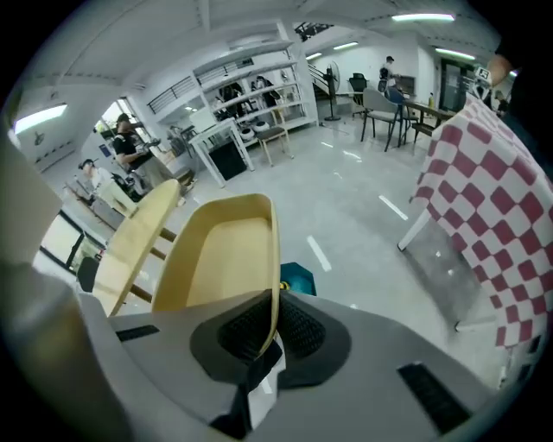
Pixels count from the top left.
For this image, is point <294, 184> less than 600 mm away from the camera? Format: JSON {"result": false}
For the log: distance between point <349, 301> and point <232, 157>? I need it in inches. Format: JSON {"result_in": 79.3}
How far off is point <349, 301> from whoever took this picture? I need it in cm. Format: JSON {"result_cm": 60.8}
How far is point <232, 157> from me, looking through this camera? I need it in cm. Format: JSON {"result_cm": 165.7}
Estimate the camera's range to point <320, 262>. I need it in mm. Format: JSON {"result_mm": 792}
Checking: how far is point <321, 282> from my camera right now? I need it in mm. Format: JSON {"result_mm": 719}
